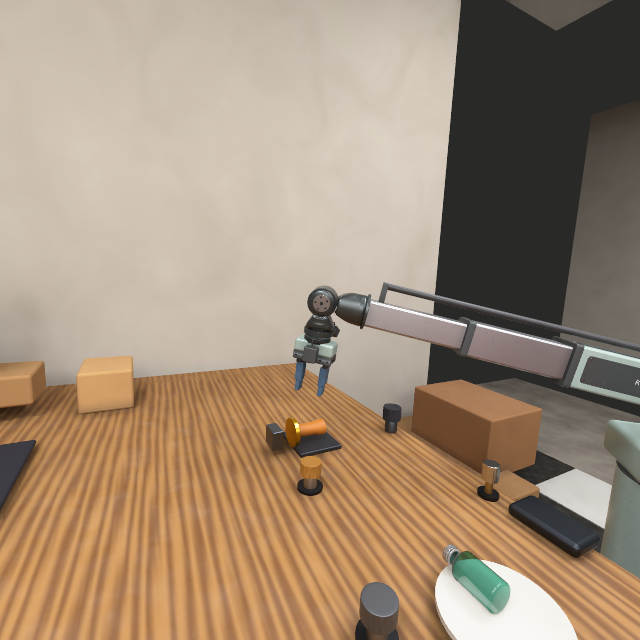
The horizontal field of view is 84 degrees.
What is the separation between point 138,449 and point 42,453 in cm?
21.6

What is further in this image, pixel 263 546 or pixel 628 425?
pixel 628 425

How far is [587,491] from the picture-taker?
209.6 centimetres

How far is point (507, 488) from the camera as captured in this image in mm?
1534

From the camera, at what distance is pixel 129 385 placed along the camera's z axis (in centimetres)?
111.8

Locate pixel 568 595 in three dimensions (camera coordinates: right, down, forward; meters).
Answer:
(0.373, 0.414, 0.531)

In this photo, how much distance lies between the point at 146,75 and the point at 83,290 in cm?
85.6

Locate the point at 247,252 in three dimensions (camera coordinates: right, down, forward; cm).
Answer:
(-33.4, -31.1, 162.9)

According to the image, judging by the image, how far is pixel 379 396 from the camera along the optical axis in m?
2.124

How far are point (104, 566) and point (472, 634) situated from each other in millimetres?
534

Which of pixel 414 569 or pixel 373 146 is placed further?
pixel 373 146

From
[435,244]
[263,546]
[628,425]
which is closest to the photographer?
[263,546]

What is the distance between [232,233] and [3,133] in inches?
32.12

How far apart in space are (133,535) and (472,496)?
66.6 cm

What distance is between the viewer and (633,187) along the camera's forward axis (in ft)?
14.107

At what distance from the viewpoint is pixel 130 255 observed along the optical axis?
1414 mm

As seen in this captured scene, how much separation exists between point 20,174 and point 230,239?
0.745 metres

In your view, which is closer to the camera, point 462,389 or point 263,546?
point 263,546

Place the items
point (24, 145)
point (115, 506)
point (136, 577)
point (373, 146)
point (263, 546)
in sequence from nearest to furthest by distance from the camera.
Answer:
point (136, 577) → point (263, 546) → point (115, 506) → point (24, 145) → point (373, 146)

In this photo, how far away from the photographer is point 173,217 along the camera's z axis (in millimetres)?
1466

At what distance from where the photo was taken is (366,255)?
6.341ft

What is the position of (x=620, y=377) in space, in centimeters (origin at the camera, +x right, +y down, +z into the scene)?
(62.6, 12.0, 73.8)

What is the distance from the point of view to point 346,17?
1682 millimetres
